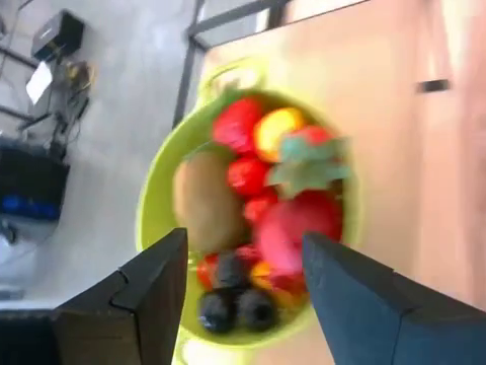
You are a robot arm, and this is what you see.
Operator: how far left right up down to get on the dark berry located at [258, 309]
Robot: Right: 0.5 inches and down: 2.5 inches
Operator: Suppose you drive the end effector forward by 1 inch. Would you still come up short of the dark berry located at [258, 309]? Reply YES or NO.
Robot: YES
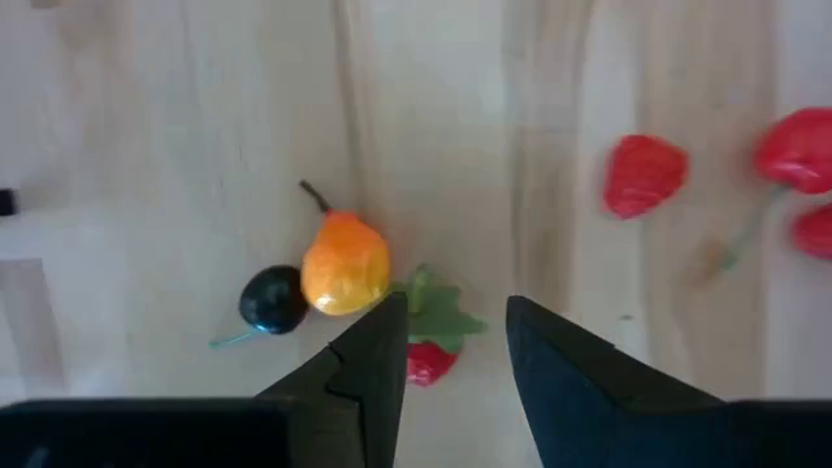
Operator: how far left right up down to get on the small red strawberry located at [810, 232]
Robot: Right: 4.5 inches and up: 0.5 inches
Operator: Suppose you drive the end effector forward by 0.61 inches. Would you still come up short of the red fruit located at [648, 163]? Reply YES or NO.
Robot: YES
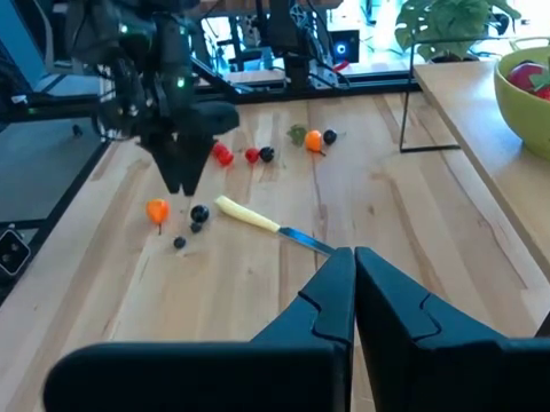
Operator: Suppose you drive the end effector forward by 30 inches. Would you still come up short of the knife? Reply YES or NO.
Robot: NO
